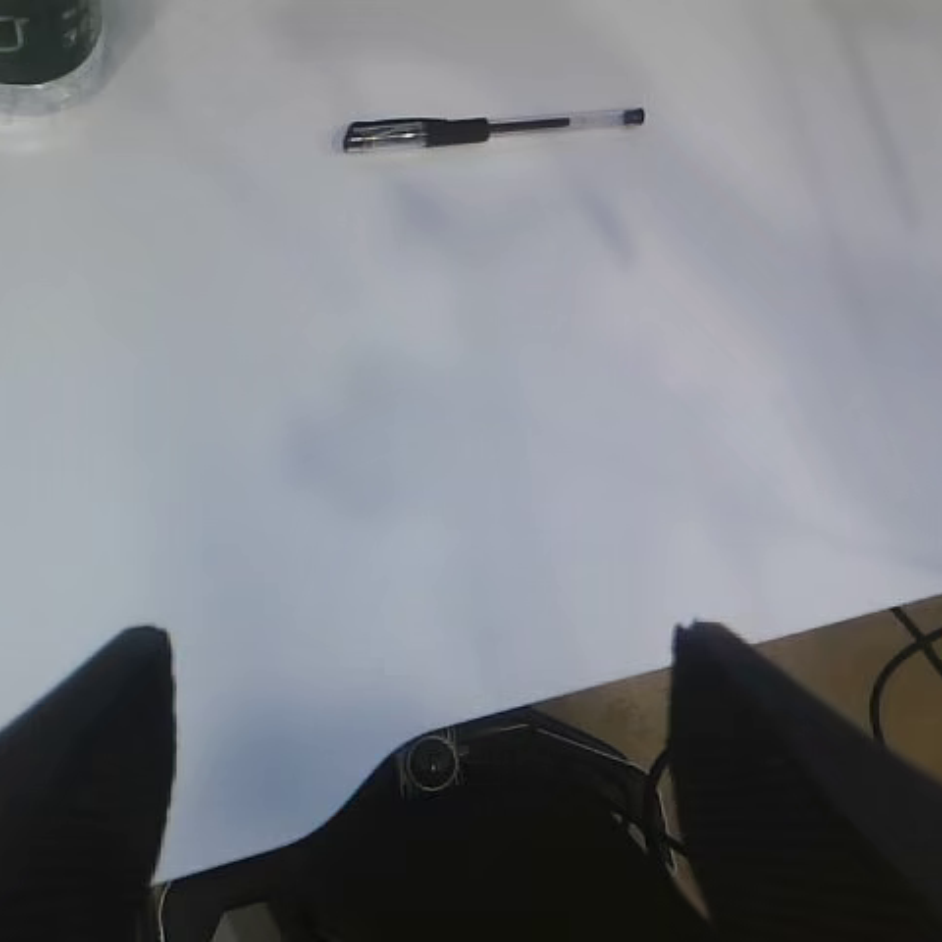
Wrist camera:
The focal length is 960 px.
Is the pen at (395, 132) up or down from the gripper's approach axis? up
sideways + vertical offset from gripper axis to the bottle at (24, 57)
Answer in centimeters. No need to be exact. 14 centimeters to the left / 8 centimeters up
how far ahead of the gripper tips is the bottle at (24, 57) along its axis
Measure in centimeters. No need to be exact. 27 centimeters
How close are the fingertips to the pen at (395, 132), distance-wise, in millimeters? 342 millimeters
